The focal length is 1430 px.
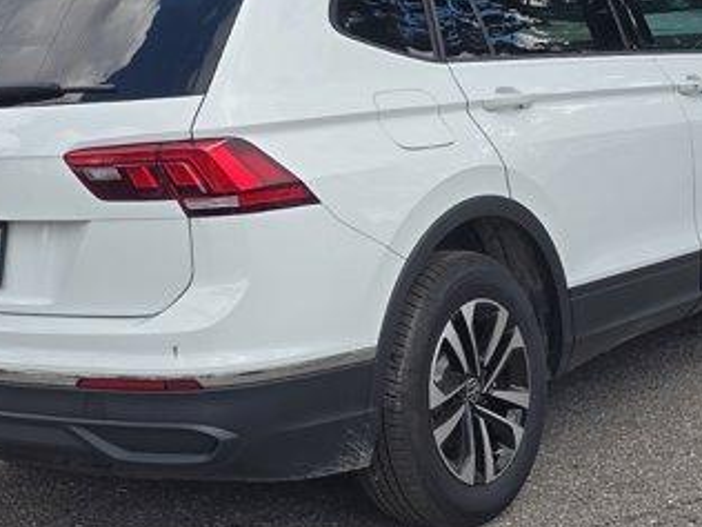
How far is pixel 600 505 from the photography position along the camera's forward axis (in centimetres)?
442

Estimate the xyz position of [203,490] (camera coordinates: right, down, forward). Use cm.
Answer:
(-49, 75, 478)

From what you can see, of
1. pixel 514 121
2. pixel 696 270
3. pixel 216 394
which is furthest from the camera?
pixel 696 270

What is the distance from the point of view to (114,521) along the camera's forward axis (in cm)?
457

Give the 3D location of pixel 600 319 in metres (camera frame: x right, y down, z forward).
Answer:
(0.83, 0.18, 4.77)

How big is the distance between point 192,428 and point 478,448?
3.42ft

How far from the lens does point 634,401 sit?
18.0ft

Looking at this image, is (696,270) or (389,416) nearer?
(389,416)

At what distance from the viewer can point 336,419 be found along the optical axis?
12.4 feet

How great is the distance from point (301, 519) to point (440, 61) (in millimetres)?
1469

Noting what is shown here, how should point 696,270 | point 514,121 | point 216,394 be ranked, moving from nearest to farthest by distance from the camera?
point 216,394 → point 514,121 → point 696,270

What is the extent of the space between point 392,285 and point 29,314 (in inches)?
38.1

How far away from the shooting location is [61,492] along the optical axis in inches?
192

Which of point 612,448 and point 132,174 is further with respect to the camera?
point 612,448

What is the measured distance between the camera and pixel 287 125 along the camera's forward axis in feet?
12.2

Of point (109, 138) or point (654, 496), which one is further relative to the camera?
point (654, 496)

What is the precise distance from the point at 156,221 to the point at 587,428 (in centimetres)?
222

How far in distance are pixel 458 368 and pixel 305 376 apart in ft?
2.17

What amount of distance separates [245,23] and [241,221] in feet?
1.86

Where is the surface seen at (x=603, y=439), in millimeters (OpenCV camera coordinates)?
(884, 614, 5067)

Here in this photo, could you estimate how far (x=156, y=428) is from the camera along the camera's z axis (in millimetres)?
3609

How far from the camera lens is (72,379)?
3670mm

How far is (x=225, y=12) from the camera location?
3.80 meters
